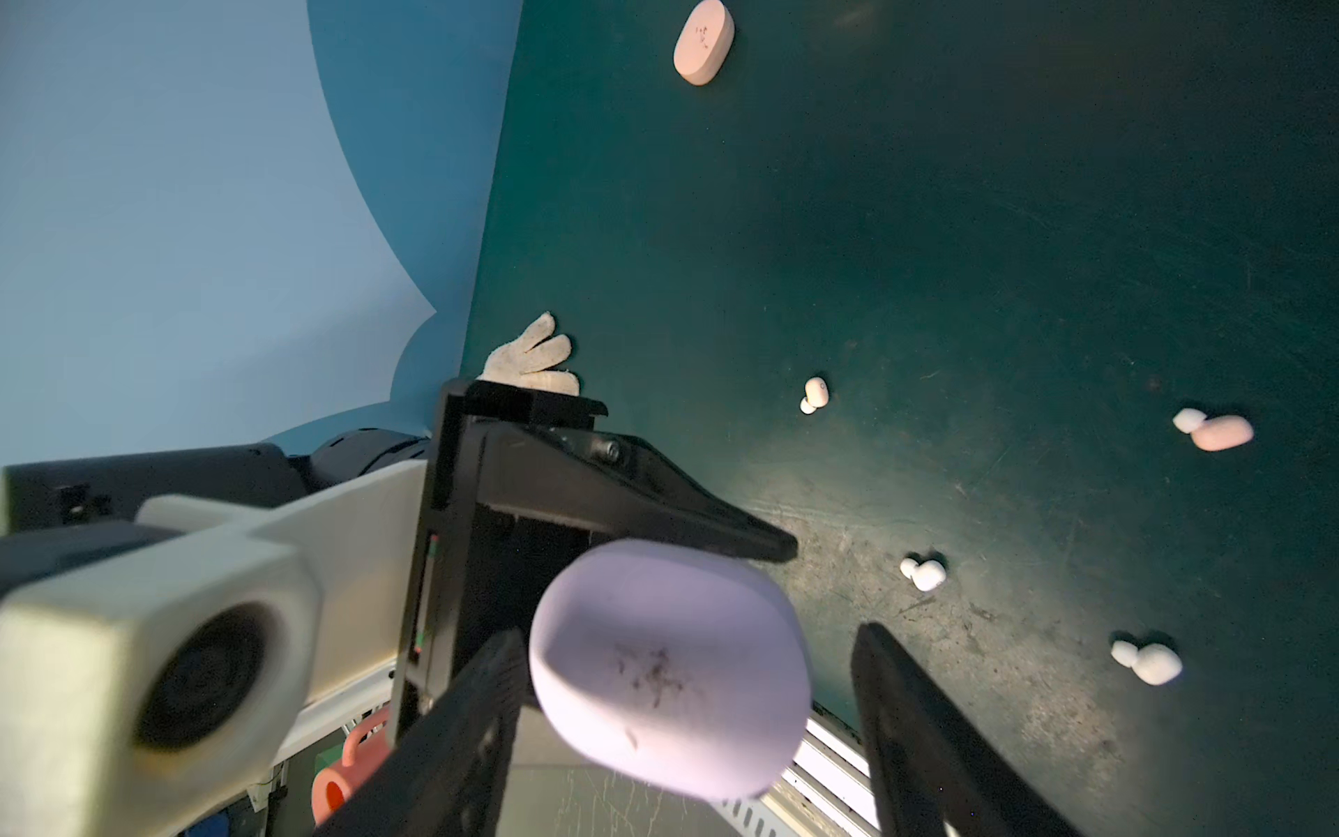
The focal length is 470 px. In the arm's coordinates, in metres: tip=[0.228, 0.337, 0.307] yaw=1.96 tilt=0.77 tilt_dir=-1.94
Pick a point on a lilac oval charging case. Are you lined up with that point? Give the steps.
Lilac oval charging case: at (667, 667)
Spot straight below the gripper: (669, 649)
Offset right in the picture ≈ 0.001 m
Offset up in the picture ≈ -0.003 m
Picture right, in the arm's axes = (cos(yaw), sin(yaw)) = (cos(1.96), sin(1.96)) = (-0.379, 0.925)
Picture up, in the arm's axes = (-sin(yaw), cos(yaw)) = (-0.925, -0.379)
Move = offset right × picture right + offset up × picture up = 0.001 × (-0.379, 0.925) + (-0.003) × (-0.925, -0.379) = (0.002, 0.002) m
Target = tip + move = (0.228, 0.337) + (0.002, 0.002) = (0.230, 0.339) m
Distance to move = √(0.002² + 0.002²) = 0.003 m
Lined up (within 0.02 m)? 0.003 < 0.02, so yes
